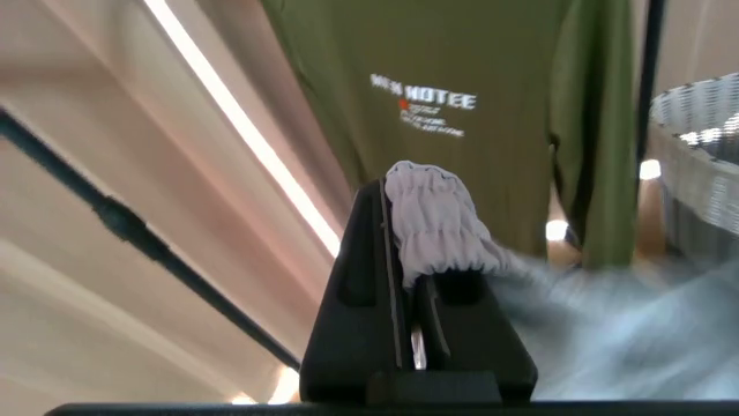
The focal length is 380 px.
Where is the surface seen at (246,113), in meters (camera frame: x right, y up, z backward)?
(-0.171, 0.132, -0.549)

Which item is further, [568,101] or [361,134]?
[361,134]

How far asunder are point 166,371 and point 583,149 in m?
0.94

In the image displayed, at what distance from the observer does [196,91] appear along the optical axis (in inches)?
20.56

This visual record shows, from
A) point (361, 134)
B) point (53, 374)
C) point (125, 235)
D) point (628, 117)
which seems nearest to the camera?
point (628, 117)

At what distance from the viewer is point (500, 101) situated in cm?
35.9

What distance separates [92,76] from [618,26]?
58.2cm

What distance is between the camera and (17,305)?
2.068 feet

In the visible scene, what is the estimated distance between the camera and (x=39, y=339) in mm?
674

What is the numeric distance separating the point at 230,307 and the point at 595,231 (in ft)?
1.57

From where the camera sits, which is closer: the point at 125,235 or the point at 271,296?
the point at 125,235

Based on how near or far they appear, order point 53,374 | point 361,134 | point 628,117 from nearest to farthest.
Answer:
point 628,117, point 361,134, point 53,374

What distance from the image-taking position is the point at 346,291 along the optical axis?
0.08m

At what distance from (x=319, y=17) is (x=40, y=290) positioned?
0.62m

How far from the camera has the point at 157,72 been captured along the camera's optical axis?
0.50 meters

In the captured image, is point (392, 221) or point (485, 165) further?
point (485, 165)

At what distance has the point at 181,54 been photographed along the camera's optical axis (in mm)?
484

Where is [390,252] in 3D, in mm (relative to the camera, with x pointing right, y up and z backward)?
(6, -12, -94)

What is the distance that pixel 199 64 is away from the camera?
494 mm

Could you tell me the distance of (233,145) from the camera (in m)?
0.59

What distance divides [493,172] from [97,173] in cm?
53.1

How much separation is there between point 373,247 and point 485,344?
0.111 ft

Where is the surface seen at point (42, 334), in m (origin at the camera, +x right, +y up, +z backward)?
(-0.577, -0.233, -0.672)
